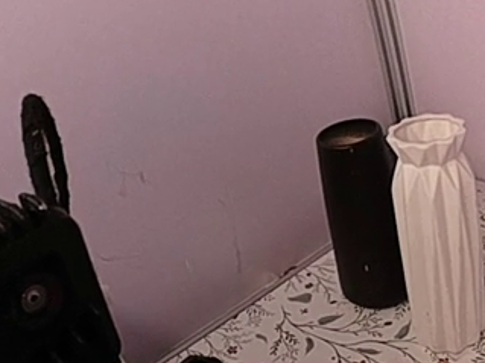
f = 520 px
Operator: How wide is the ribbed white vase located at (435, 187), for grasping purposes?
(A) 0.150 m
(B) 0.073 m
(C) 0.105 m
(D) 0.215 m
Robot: B
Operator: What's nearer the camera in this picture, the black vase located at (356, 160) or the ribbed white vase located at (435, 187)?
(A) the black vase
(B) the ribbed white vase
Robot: B
